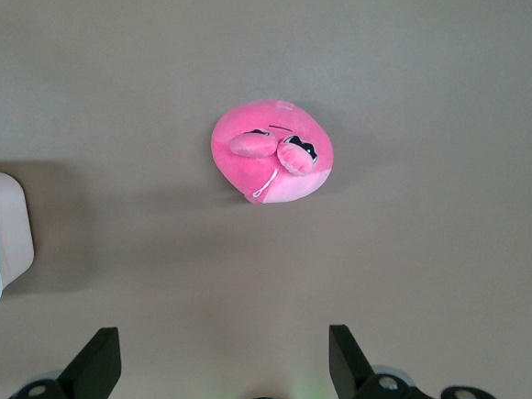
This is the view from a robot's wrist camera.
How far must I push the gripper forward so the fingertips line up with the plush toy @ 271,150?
291 mm.
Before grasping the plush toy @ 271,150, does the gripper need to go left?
No.
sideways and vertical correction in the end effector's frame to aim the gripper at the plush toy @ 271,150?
Right 42 mm; up 92 mm.
